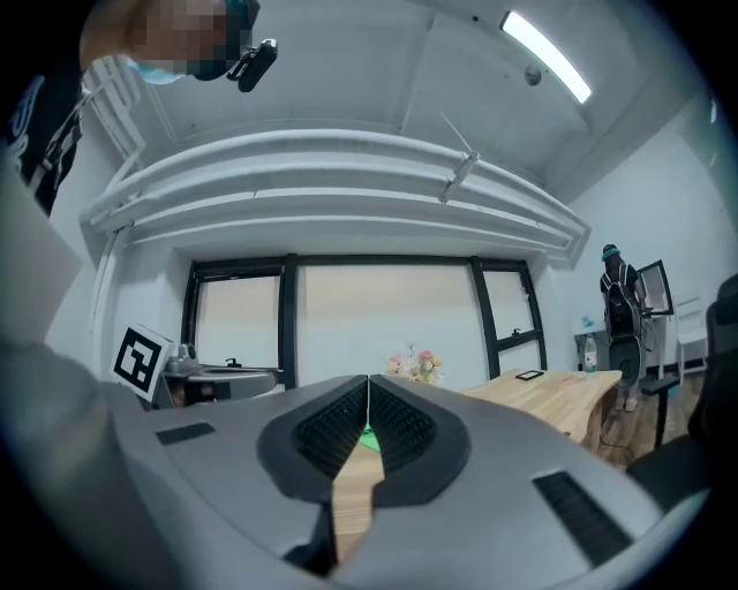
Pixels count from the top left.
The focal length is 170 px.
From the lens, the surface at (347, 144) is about 27.5 inches away.
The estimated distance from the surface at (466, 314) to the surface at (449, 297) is 9.3 inches.
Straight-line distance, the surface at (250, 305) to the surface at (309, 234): 27.9 inches.
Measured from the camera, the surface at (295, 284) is 49.8 inches away.
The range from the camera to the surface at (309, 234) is 43.0 inches.
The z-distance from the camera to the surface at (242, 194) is 34.4 inches.
